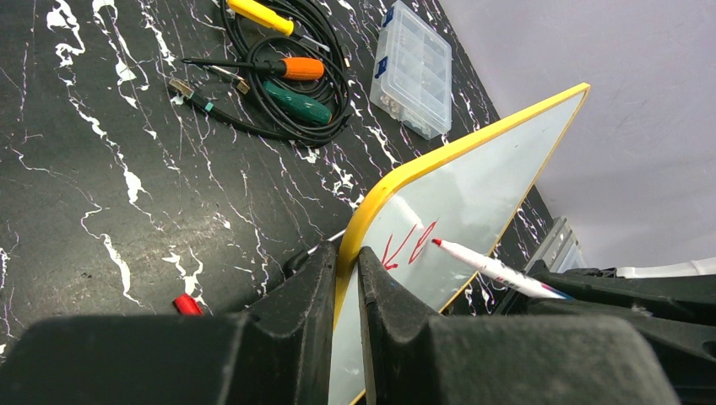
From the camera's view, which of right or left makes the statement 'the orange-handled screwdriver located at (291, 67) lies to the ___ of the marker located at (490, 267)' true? left
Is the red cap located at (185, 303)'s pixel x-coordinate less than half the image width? yes
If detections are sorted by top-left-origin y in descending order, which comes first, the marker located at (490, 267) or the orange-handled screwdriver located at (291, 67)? the marker
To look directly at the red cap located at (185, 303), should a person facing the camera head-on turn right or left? right
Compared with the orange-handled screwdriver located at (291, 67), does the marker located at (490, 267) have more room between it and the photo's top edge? yes
